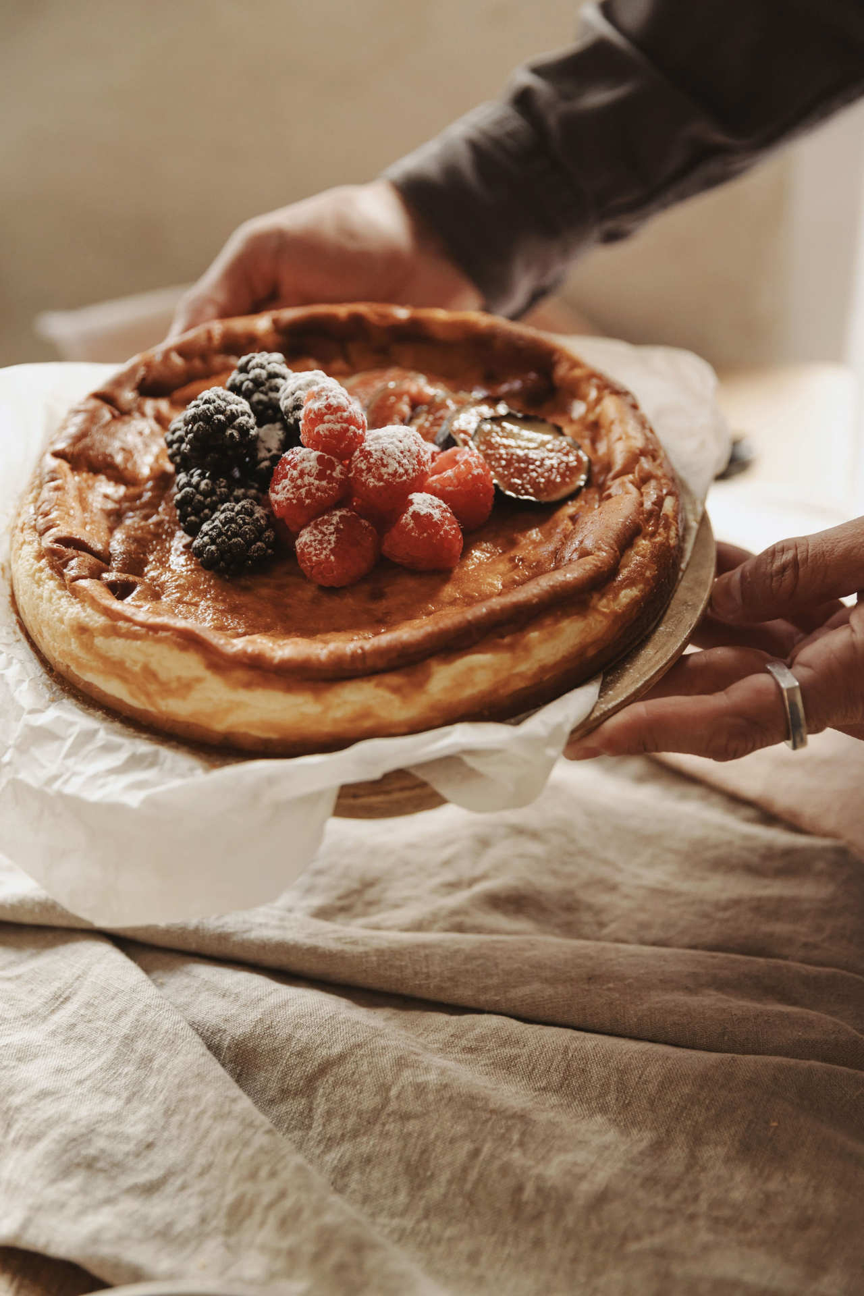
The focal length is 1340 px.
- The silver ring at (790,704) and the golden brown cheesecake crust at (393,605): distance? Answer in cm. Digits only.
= 11.5
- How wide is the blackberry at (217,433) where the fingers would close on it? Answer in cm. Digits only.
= 2.4
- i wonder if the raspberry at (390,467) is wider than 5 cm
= No
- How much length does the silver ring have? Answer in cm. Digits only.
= 2.5
